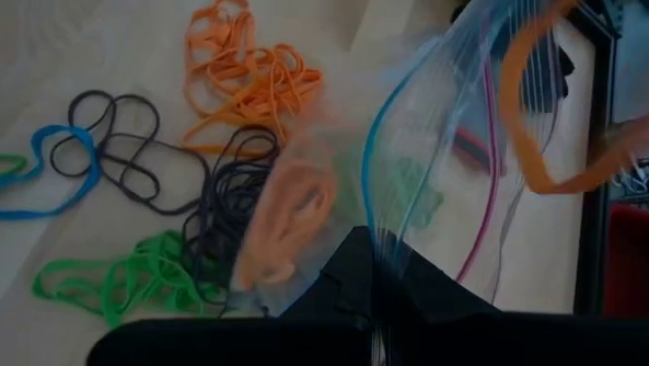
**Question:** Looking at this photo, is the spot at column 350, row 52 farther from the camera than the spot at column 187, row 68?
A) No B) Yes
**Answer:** B)

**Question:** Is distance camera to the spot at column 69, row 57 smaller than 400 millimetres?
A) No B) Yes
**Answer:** B)

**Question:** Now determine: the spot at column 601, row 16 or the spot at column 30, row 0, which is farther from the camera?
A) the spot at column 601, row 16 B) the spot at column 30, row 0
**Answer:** A)

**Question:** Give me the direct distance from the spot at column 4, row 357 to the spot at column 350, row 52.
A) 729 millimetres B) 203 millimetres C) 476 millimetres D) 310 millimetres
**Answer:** D)

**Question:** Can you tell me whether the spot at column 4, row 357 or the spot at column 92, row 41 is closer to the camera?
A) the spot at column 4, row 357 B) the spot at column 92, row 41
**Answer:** A)

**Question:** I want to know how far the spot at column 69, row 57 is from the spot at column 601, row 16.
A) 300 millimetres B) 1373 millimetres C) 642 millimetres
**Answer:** C)

